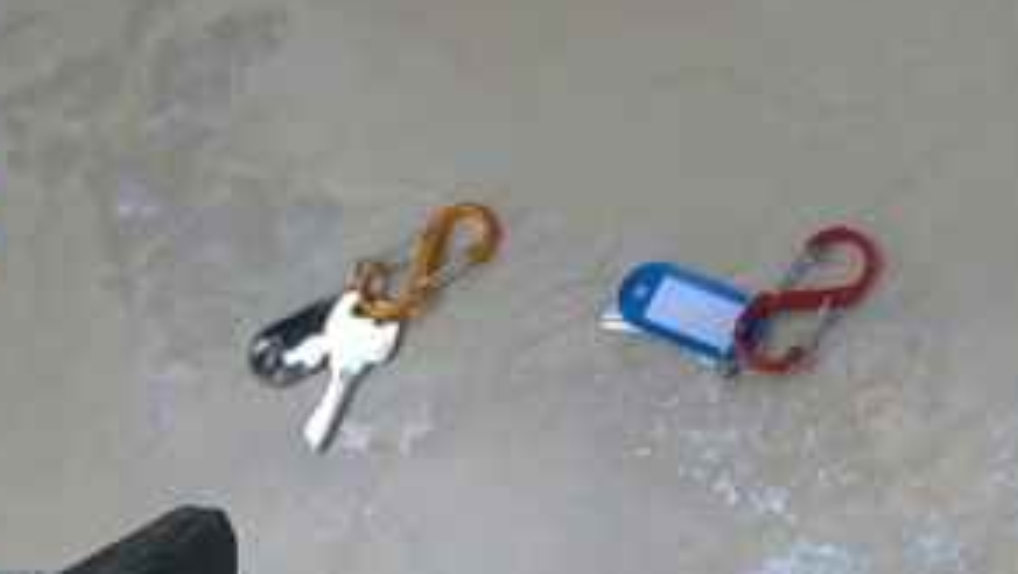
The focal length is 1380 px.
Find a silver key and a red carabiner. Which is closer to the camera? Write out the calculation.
Silver key: pixel (355, 341), depth ≈ 45.1 cm
Red carabiner: pixel (788, 302), depth ≈ 40.7 cm
Compare the depths: 40.7 < 45.1
Closer to the camera: red carabiner
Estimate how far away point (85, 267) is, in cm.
49.9
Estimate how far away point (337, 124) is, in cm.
48.2
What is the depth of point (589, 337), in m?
0.430
